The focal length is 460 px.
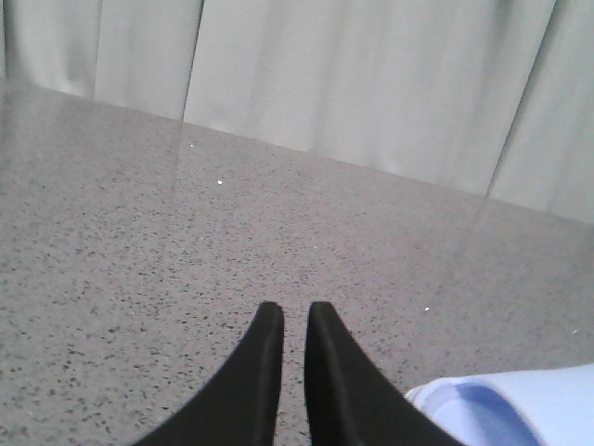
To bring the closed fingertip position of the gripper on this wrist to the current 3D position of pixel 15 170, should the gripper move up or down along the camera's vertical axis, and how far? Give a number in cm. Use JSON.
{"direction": "up", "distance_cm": 6.0}

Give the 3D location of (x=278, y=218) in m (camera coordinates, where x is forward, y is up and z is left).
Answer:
(0.402, -0.013, 0.017)

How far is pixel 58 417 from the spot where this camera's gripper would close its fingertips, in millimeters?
122

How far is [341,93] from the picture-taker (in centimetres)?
62.1

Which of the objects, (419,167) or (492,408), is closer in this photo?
(492,408)

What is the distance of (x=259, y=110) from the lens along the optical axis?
1.985ft

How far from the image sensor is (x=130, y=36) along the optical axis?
57.0cm

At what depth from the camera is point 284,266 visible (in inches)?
12.97

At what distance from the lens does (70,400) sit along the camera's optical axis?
7.35 inches

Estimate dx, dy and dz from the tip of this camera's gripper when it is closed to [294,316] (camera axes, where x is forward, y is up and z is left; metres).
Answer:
(0.161, -0.035, 0.001)

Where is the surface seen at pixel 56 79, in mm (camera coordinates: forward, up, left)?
(601, 162, 314)

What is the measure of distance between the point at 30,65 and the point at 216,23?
253 mm

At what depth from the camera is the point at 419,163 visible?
0.637 meters

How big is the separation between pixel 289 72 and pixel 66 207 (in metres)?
0.345

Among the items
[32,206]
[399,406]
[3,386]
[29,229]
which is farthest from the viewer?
[32,206]

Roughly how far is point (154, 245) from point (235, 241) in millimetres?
60

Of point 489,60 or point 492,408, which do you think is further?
point 489,60

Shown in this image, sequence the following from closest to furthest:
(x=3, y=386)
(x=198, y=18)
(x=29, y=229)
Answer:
(x=3, y=386)
(x=29, y=229)
(x=198, y=18)

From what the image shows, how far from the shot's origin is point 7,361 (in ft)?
0.644

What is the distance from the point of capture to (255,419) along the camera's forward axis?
0.217ft

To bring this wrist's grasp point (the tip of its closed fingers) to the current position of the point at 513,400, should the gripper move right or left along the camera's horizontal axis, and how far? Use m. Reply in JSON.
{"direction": "right", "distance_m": 0.092}

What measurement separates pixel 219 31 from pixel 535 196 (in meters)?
0.484

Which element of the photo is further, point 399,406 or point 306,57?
point 306,57

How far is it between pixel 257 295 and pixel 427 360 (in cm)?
10.9

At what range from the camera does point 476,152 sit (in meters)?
0.633

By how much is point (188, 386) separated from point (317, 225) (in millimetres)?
220

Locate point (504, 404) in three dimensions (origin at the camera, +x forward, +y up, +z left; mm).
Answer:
(204, -89, -92)
